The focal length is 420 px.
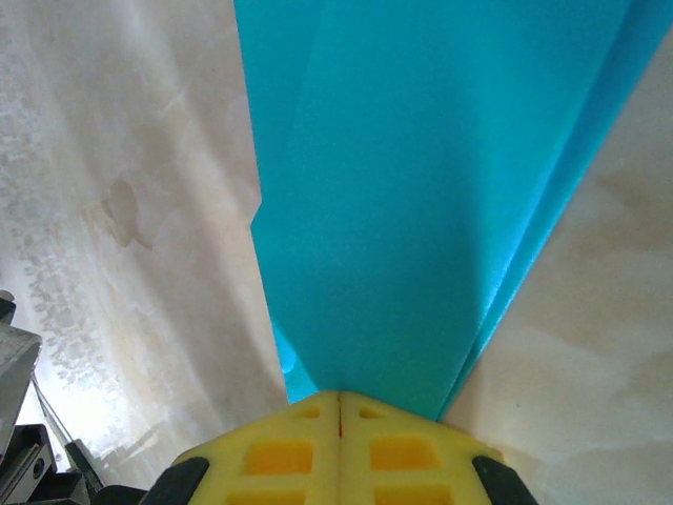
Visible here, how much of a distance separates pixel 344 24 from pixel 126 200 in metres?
0.119

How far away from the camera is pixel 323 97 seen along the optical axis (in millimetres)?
74

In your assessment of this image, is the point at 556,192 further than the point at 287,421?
No

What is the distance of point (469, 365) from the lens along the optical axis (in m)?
0.068

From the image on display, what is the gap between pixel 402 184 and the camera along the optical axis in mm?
69

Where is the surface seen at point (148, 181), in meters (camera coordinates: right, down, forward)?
(-0.062, -0.025, 0.135)

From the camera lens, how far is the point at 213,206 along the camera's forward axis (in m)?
0.111

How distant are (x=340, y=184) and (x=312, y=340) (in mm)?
38

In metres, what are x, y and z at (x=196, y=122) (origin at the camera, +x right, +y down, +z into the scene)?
(-0.036, -0.034, 0.106)

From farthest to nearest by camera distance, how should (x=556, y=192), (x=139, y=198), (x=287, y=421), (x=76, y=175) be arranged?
(x=76, y=175)
(x=139, y=198)
(x=287, y=421)
(x=556, y=192)

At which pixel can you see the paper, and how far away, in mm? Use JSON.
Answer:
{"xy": [421, 190], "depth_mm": 67}

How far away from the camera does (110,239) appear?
0.591 feet

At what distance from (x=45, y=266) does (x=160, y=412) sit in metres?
0.185

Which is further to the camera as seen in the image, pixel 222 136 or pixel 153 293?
pixel 153 293

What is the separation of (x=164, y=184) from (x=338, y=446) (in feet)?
0.319

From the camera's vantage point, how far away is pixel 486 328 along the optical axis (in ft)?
0.212

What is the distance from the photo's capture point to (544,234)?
55 millimetres

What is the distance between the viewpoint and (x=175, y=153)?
118mm
